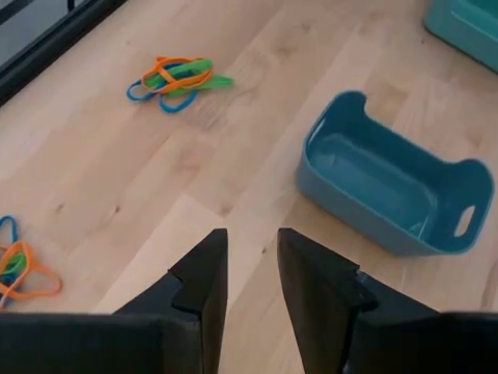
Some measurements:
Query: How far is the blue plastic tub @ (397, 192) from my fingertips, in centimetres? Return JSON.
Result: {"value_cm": 27.9}
